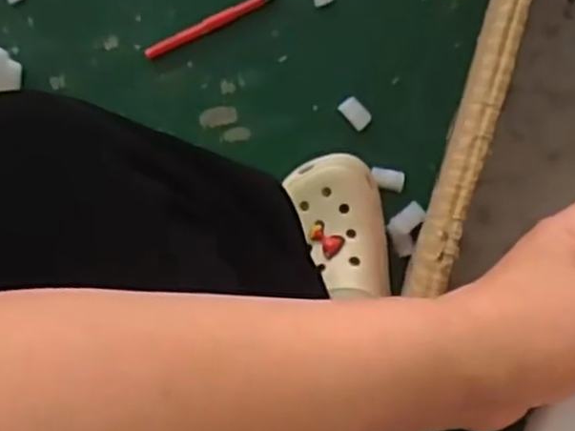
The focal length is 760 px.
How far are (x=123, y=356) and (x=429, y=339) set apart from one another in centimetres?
11.2

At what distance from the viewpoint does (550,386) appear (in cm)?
28.6

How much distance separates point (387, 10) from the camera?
0.677 m

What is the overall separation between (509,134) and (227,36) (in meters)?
0.288

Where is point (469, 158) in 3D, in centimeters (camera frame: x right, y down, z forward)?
(8.4, -2.6, 35.0)

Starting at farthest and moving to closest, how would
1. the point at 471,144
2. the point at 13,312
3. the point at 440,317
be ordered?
the point at 471,144 > the point at 440,317 > the point at 13,312

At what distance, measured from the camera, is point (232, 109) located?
2.283ft

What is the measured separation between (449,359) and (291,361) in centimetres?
6.1

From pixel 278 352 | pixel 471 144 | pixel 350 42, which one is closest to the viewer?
pixel 278 352

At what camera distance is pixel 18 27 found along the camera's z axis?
0.730 m

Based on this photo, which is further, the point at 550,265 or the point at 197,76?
the point at 197,76

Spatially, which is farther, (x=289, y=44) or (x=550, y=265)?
(x=289, y=44)

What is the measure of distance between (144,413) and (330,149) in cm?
47.1

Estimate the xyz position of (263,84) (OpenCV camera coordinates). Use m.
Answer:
(-0.022, -0.120, 0.695)

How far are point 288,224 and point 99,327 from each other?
336mm

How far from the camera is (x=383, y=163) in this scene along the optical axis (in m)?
0.668

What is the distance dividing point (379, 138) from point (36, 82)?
0.331 metres

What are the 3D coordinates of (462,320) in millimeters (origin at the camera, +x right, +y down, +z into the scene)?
(65, 39, 283)

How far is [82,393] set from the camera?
0.218 m

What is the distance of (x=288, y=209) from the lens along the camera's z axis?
0.572 m

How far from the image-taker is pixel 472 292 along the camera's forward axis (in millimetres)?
294

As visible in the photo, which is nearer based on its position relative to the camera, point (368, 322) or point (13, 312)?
point (13, 312)

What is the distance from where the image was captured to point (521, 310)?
0.285 metres
